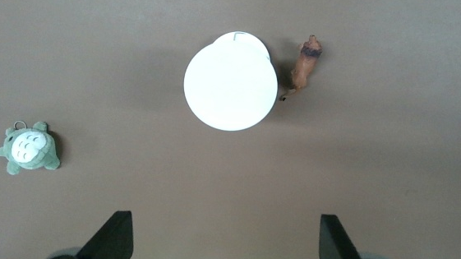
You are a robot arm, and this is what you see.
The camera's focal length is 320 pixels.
(1) To line the tool tip up with the smooth white round-topped stand located at 230,79, do you move up or down in the image?
Solution: Up.
(2) How much farther forward along the tool axis is the smooth white round-topped stand located at 230,79 than the fingertips?
Solution: 9.1 in.
